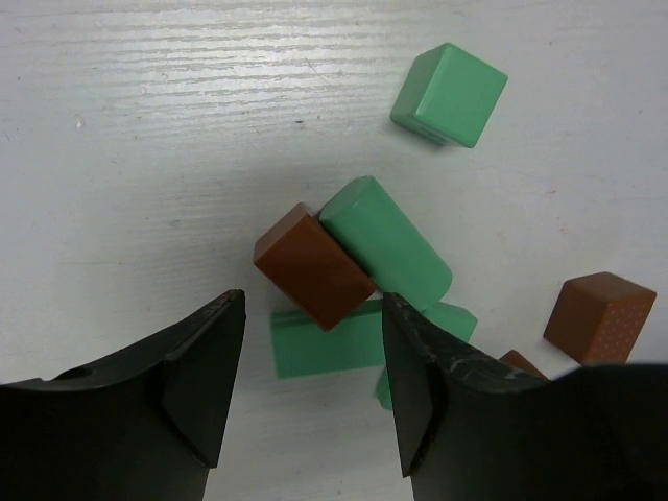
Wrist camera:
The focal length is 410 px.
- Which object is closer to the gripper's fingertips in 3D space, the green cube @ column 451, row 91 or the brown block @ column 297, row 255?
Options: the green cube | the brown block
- the brown block
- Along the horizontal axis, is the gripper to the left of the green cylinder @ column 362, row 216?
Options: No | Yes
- Yes
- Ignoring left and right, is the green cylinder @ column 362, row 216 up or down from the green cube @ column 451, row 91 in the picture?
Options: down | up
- down
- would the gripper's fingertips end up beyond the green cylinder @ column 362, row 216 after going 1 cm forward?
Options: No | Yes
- No
